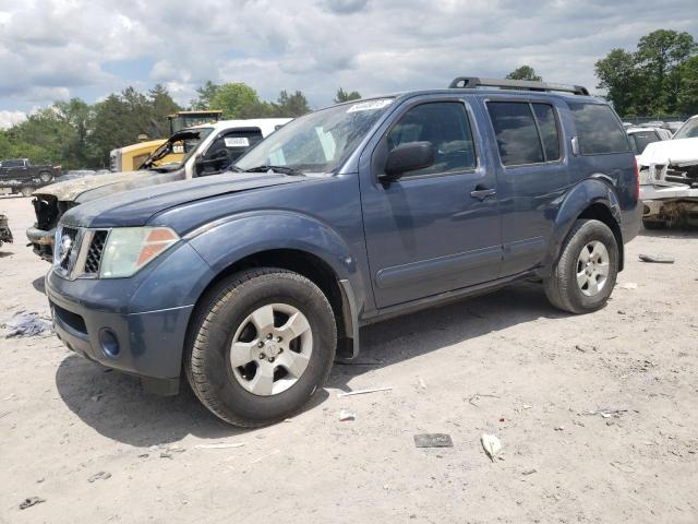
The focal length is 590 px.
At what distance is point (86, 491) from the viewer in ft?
9.17

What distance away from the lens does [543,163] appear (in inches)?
190

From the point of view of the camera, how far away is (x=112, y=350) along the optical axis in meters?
3.06

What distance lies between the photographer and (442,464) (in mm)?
2893

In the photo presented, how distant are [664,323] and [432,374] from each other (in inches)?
90.5

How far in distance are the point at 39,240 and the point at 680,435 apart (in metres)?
6.71

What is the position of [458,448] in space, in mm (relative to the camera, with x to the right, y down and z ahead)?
(570, 967, 3047)

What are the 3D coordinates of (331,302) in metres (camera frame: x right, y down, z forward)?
(-0.12, 0.26, 3.75)

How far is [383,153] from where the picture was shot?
384cm

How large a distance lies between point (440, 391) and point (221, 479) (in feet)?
4.99

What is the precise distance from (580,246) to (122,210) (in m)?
3.73

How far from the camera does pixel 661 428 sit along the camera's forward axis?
3172 millimetres

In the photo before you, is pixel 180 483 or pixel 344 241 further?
pixel 344 241

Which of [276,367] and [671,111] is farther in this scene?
[671,111]

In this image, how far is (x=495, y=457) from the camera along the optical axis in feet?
9.61

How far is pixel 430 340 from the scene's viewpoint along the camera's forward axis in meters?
4.77

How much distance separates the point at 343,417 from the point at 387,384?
56 centimetres

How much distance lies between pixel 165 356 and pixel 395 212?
170 centimetres

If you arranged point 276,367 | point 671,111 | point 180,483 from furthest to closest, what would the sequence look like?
1. point 671,111
2. point 276,367
3. point 180,483

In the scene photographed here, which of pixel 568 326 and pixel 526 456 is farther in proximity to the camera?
pixel 568 326

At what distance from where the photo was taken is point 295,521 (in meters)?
2.50

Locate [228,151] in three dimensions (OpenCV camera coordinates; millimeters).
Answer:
(-1617, -1485, 7863)

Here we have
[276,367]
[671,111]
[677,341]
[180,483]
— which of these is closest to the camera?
[180,483]
